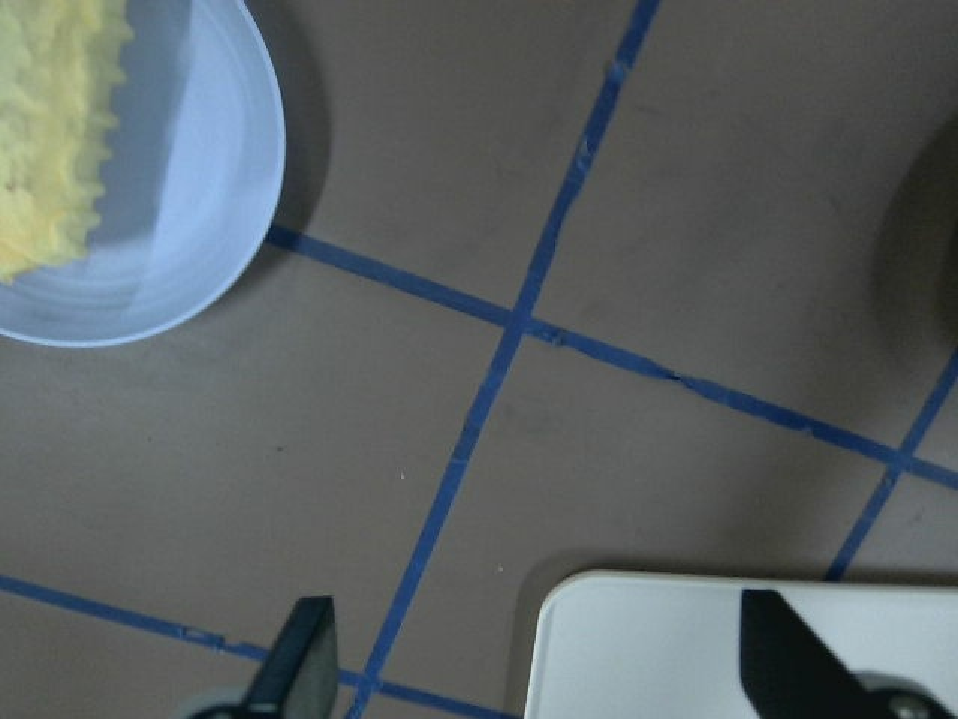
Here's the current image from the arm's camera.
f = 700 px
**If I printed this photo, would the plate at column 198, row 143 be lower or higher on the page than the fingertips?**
In the photo, the plate at column 198, row 143 appears higher than the fingertips.

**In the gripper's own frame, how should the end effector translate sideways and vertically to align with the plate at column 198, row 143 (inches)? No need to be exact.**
In the gripper frame, pointing the fingers straight at the plate at column 198, row 143 calls for a shift of 6 inches to the left and 5 inches up.

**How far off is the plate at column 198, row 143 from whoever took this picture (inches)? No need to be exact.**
The depth is 13 inches.

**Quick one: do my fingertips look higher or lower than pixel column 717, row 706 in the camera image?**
In the camera image, the fingertips appear higher than pixel column 717, row 706.

